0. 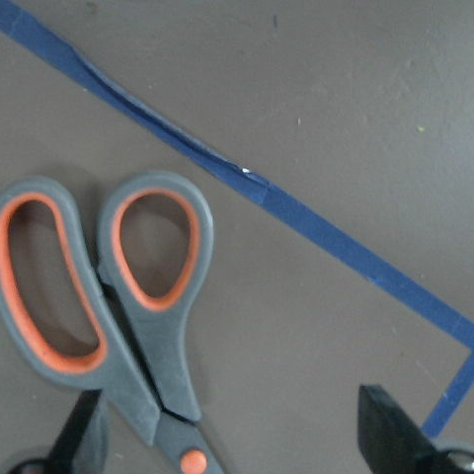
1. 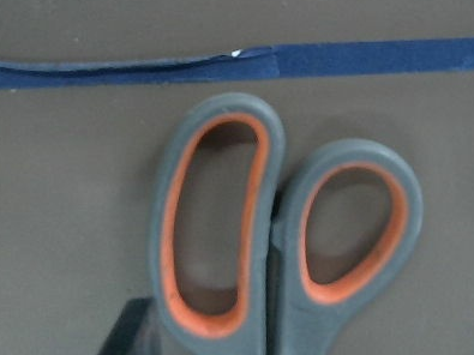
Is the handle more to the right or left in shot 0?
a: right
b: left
b
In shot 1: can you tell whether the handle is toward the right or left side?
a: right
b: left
a
